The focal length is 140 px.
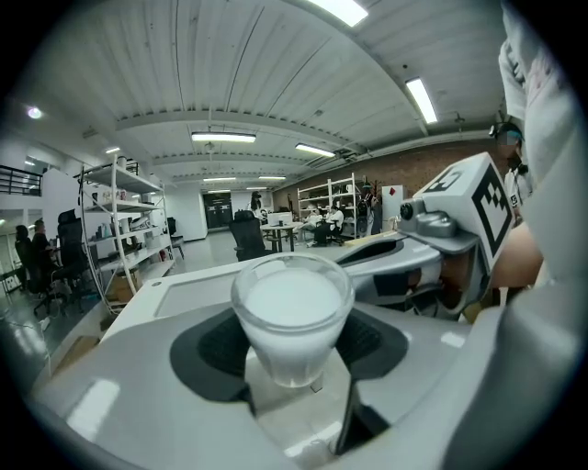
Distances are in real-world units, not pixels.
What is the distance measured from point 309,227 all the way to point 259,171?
292.1 cm

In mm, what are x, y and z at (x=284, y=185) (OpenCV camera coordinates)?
(-361, -1774, 4938)

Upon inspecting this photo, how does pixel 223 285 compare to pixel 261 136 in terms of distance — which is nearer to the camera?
pixel 223 285

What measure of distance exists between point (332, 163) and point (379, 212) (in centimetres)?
204.3

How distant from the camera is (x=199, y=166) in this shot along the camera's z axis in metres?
3.44

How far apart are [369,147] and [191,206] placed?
20.783 feet

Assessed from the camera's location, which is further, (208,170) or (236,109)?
(208,170)

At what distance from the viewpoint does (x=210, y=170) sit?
391.9 centimetres

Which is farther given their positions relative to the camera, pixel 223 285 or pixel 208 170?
pixel 208 170

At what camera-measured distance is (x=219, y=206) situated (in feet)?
15.94

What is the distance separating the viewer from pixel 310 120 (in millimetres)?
2011

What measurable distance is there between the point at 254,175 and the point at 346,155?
3.15m

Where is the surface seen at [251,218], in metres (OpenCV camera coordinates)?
(-0.579, -0.214, 1.817)

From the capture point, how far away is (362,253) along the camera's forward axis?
130 mm

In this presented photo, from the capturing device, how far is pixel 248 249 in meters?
1.73

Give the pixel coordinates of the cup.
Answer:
(292, 316)

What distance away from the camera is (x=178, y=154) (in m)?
2.42

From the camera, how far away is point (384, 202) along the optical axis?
2.56 metres
